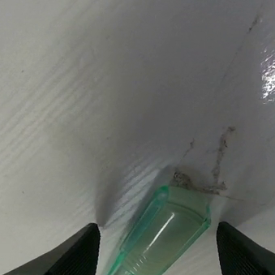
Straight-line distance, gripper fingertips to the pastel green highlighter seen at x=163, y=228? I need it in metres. approximately 0.013 metres
